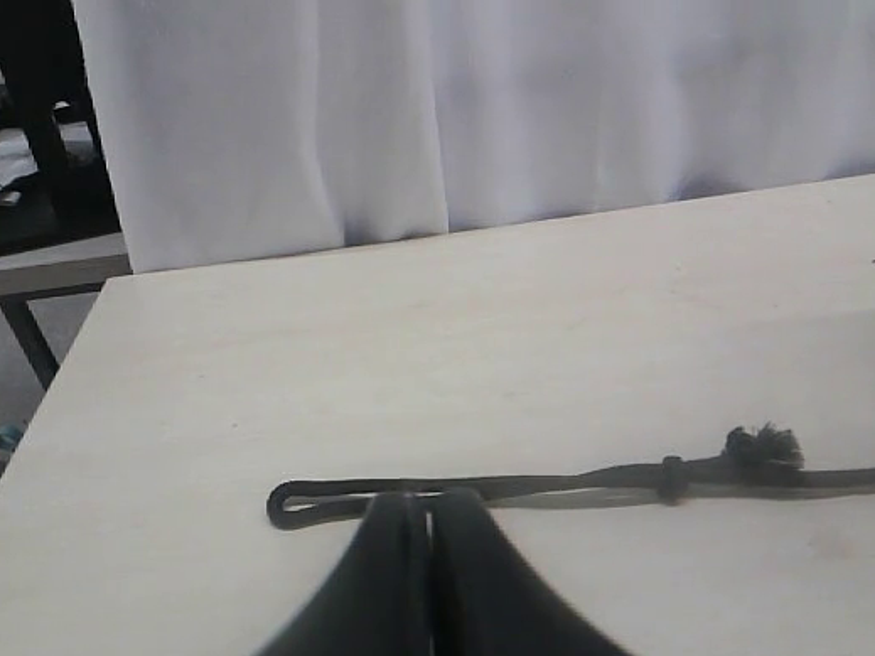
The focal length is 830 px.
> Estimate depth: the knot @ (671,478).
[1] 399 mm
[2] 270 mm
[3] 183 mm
[1]
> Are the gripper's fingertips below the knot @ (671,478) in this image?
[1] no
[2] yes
[2]
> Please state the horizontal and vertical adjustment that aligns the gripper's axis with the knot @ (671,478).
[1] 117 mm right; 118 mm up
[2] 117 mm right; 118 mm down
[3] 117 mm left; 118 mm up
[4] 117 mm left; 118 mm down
[2]
